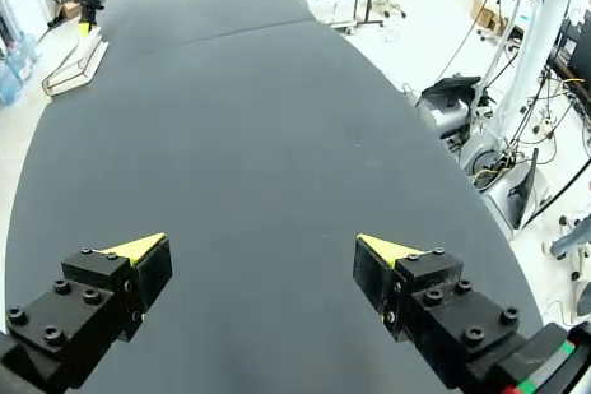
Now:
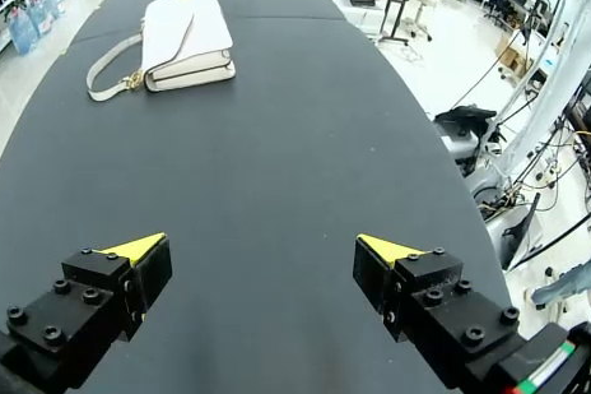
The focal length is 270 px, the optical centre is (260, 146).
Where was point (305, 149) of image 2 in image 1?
[292, 158]
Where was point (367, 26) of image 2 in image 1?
[340, 15]
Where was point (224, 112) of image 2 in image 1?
[210, 136]
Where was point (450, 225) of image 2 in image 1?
[445, 204]
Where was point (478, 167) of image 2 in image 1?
[473, 133]
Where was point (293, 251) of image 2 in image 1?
[296, 257]
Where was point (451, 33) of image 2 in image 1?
[424, 5]
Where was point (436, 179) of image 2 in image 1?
[424, 161]
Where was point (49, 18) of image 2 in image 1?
[27, 64]
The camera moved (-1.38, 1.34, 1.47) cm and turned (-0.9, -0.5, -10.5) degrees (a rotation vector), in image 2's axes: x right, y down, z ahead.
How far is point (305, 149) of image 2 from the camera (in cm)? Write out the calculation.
In image 1: (292, 158)
Lens distortion: small
Without the rotation = (292, 158) rotated by (0.9, 0.5, 10.5) degrees = (292, 160)
Disparity in x = 292 - 305 = -13 px
Pixels from centre = 292 - 260 = 32 px
Depth = (focal length * move right - pixels from centre * move ahead) / disparity = (270 * (-1.38) - 32 * 1.47) / (-13) = (-372.6 - 47.04) / (-13) = -419.64 / (-13) = 32.3 cm
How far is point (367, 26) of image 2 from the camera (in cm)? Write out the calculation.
In image 1: (340, 15)
Lens distortion: too large to triangulate
Estimated depth: about 188.9 cm
